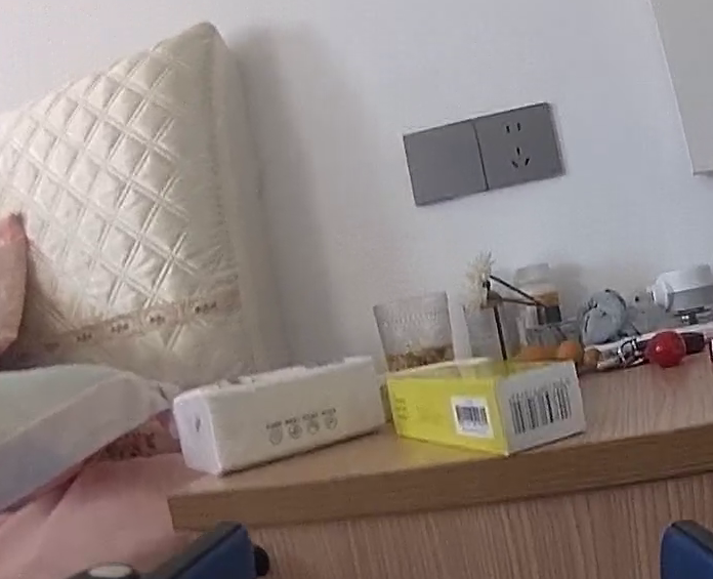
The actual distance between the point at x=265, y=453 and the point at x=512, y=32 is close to 561 mm.
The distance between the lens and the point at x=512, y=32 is 817 mm.
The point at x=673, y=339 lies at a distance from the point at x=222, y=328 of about 464 mm.
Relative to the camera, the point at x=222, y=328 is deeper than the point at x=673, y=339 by 248 mm.
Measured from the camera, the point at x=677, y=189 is 760 mm away.
